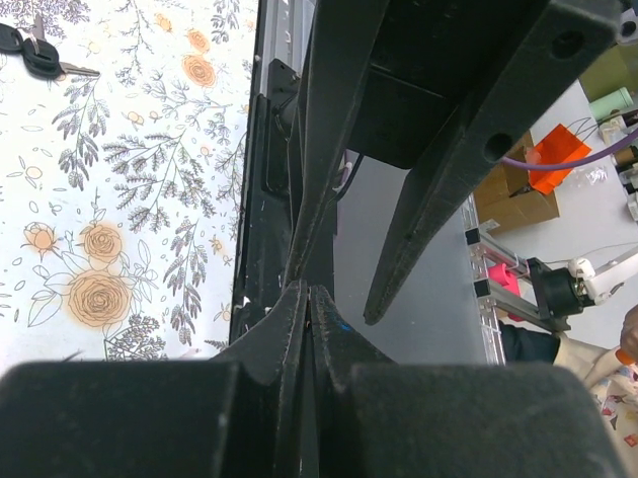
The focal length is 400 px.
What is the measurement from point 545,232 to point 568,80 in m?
2.325

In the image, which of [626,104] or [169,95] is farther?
[626,104]

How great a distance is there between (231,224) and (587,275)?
2.733 feet

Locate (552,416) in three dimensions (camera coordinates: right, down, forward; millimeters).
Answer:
(19, 14, 32)

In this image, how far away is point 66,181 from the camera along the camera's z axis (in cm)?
28.3

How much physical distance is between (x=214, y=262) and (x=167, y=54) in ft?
0.705

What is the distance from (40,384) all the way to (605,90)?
280.1cm

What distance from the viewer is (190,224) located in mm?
346

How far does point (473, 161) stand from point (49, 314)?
0.865 ft

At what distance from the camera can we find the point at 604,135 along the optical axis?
210.6 cm

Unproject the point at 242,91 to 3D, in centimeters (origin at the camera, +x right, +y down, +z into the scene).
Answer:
(-8.7, -16.7, 45.0)

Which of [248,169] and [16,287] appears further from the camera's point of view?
[248,169]

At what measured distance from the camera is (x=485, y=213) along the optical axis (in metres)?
2.094

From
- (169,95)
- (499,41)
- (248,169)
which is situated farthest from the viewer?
(248,169)

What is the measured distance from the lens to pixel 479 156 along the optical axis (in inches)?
5.12

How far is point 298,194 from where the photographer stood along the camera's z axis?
6.99 inches

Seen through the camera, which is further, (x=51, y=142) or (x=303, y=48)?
(x=303, y=48)

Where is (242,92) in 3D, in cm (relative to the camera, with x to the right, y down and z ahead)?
(-8.7, -16.6, 44.9)

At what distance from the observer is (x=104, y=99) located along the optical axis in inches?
12.80

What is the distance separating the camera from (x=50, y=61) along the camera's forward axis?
0.947 feet

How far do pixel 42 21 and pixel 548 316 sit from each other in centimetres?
99.3

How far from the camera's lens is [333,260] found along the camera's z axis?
467 mm

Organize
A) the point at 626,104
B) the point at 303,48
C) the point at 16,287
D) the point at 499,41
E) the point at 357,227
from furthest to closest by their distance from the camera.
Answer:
the point at 626,104
the point at 303,48
the point at 357,227
the point at 16,287
the point at 499,41
